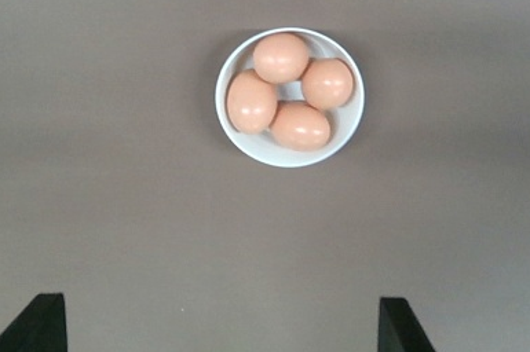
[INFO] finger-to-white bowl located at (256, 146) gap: 30.2 centimetres
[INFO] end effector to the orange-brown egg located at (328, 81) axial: 27.5 centimetres
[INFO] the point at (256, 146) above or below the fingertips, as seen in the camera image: above
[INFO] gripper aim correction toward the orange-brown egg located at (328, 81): 6.7 centimetres to the right; 5.5 centimetres up
